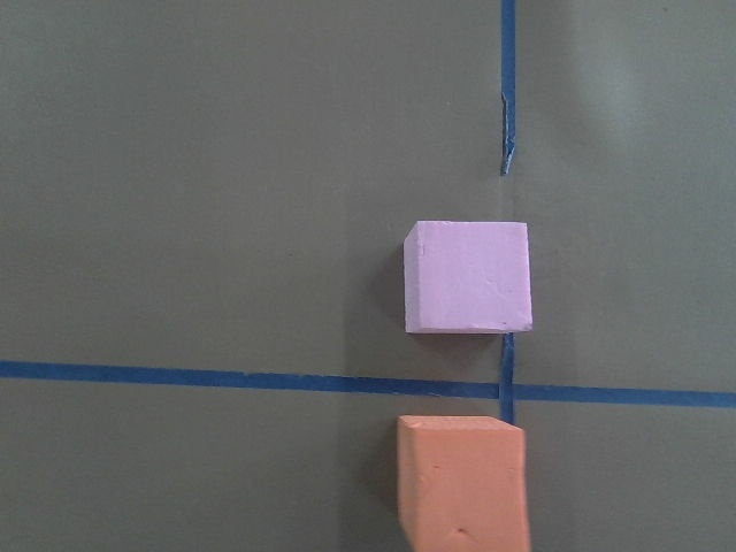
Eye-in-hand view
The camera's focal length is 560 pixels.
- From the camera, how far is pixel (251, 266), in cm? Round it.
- 36cm, roughly.
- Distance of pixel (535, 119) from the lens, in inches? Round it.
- Its depth is about 15in.
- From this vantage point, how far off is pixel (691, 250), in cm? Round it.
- Pixel (691, 250) sits about 38cm away.
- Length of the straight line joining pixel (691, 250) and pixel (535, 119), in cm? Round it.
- 14cm or so.
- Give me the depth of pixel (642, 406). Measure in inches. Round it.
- Roughly 14in.
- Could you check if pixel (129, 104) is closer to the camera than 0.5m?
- Yes
